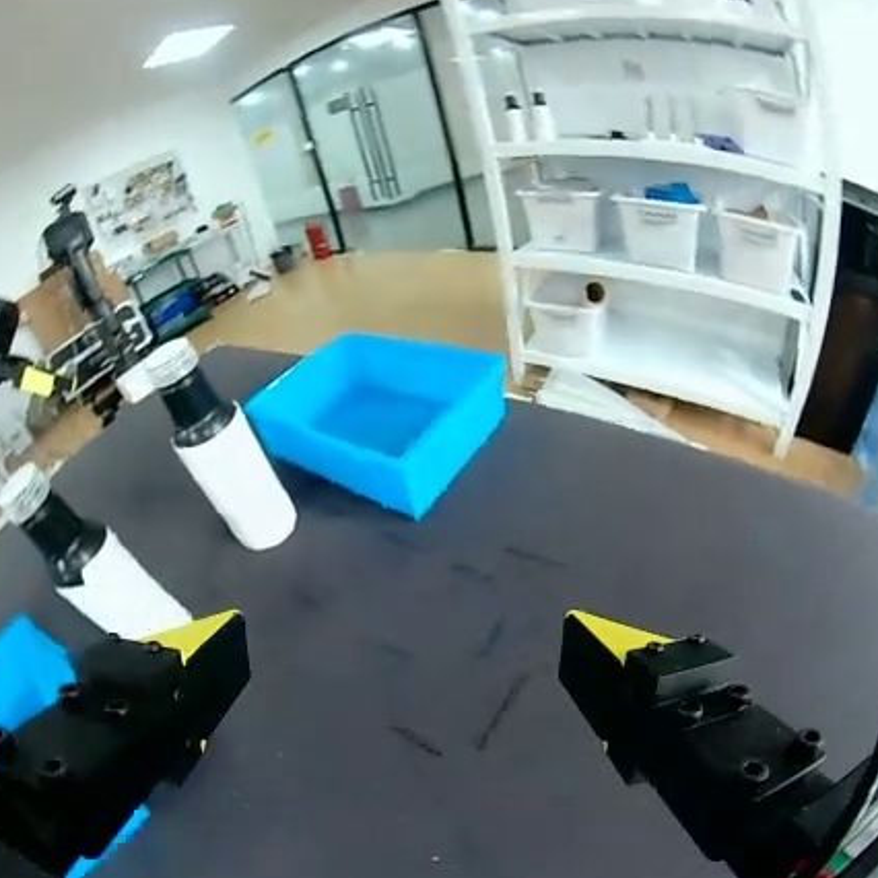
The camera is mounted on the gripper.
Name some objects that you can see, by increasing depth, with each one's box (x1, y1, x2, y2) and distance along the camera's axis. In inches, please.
- white bottle: [144, 340, 297, 550], 11.8 in
- blue plastic bin: [247, 334, 505, 519], 18.9 in
- white storage shelf: [495, 138, 824, 192], 33.0 in
- white storage shelf: [513, 247, 812, 326], 39.7 in
- white plastic basket: [612, 196, 705, 272], 39.9 in
- white bottle: [505, 95, 528, 142], 42.6 in
- white bottle: [532, 91, 556, 142], 42.7 in
- white plastic basket: [515, 188, 602, 254], 48.9 in
- white storage shelf: [526, 315, 789, 427], 55.3 in
- white plastic basket: [528, 301, 606, 359], 59.5 in
- red fire extinguisher: [305, 223, 334, 260], 159.7 in

